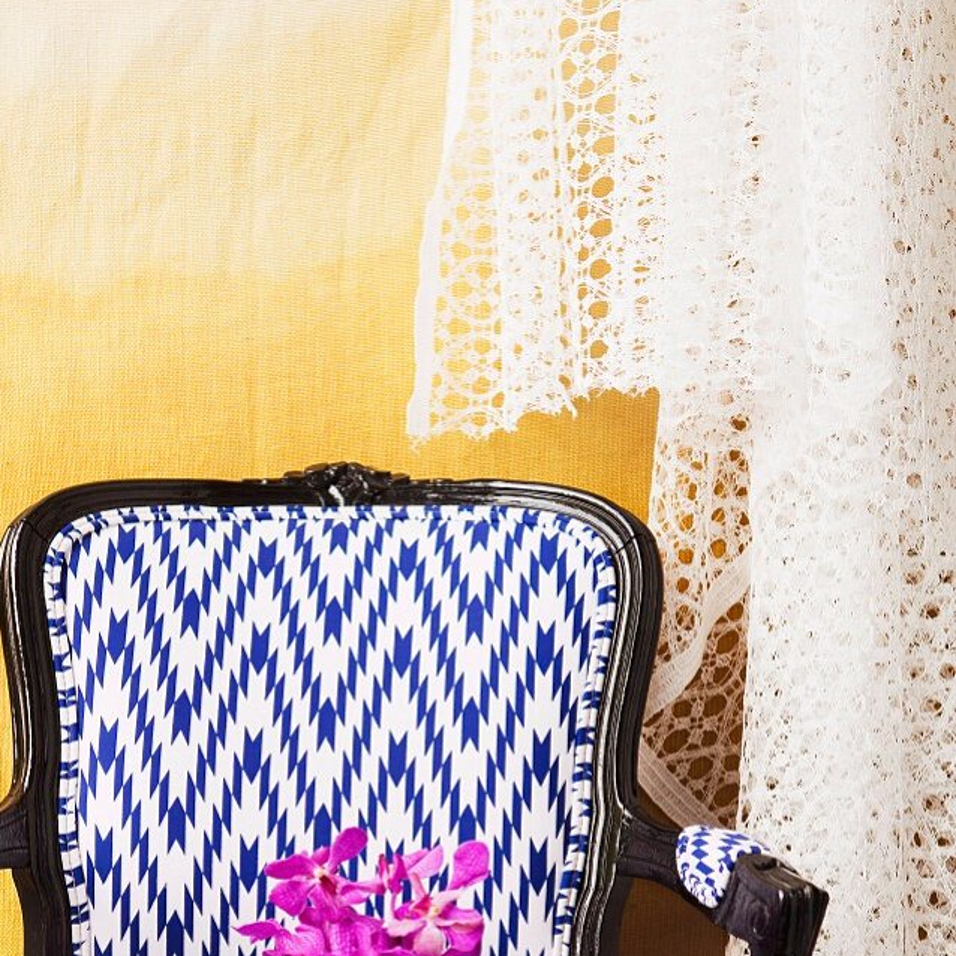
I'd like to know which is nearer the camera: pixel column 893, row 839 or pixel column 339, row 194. pixel column 893, row 839
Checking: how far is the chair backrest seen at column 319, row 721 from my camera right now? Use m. 1.99
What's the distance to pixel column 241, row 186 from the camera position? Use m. 2.18
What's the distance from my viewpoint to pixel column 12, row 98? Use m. 2.16
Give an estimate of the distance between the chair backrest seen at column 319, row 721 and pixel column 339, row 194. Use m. 0.51
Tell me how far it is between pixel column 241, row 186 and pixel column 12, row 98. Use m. 0.21
